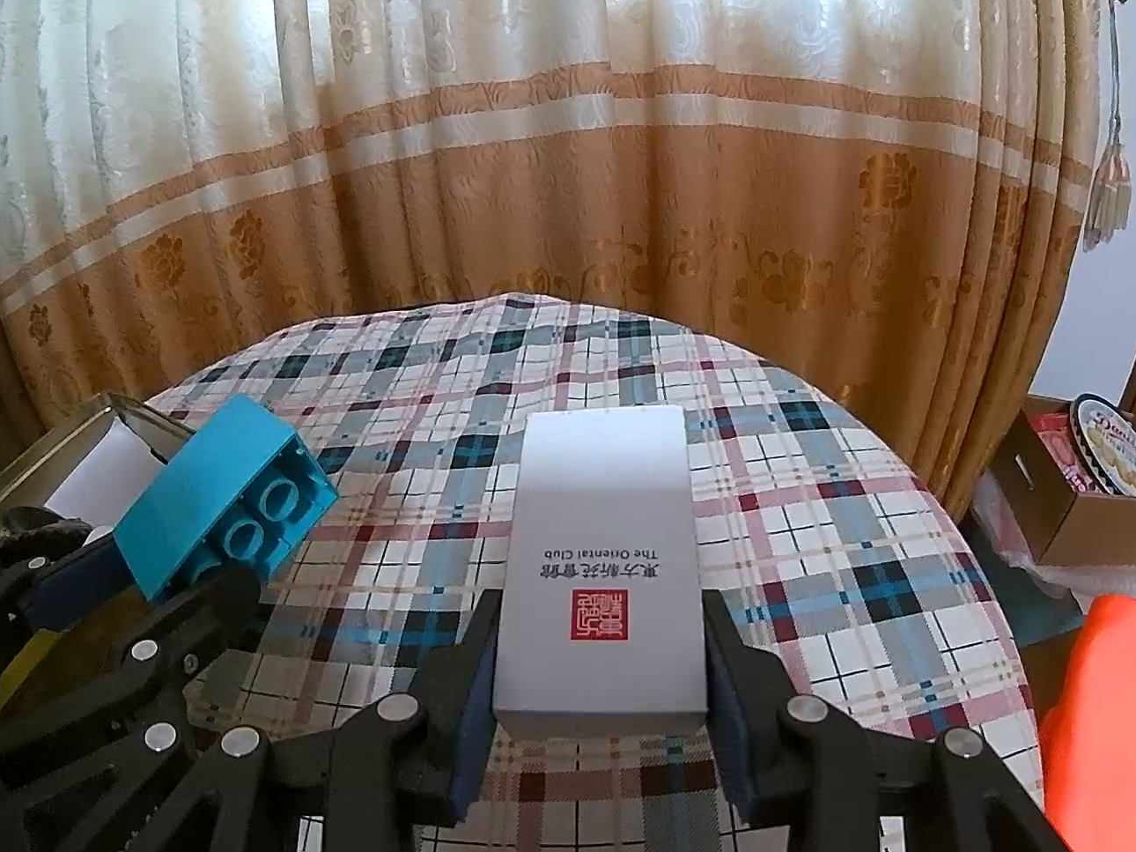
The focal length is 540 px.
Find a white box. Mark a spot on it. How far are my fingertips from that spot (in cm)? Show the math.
Where the fingertips would meet: pixel (601, 613), depth ≈ 12.9 cm
White box: pixel (602, 611), depth ≈ 10.1 cm
Ahead = object depth - fingertip depth = 10.1 - 12.9 = -2.8 cm
Right of the fingertips ≈ 0.0 cm
Down from the fingertips ≈ -0.9 cm
Straight-line distance = √(ahead² + right² + down²) = √((-2.8)² + 0.0² + (-0.9)²) = 2.9 cm
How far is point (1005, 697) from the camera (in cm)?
12.6
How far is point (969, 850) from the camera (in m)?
0.042
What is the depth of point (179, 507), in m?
0.115
